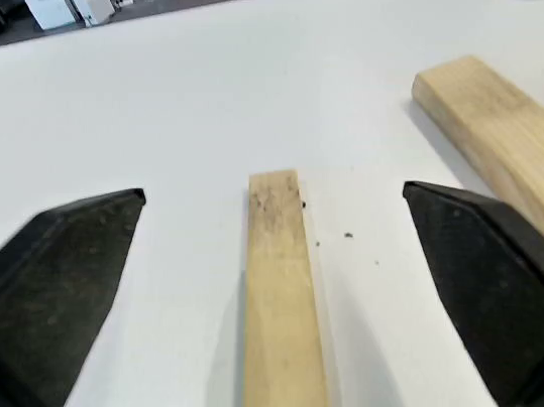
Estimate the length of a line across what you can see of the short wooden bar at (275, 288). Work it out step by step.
True size ~ 2.7 cm
Endpoints: (246, 288), (314, 288)
Apparent size = 314 - 246 = 68 px
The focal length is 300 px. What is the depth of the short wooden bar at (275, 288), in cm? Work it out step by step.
Depth = focal length * true size / apparent size = 300 * 2.7 / 68 = 11.9 cm
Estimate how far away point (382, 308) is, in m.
0.129
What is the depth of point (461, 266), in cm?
7.0
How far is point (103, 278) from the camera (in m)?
0.075
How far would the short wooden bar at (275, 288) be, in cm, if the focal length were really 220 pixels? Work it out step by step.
Depth = focal length * true size / apparent size = 220 * 2.7 / 68 = 8.7 cm
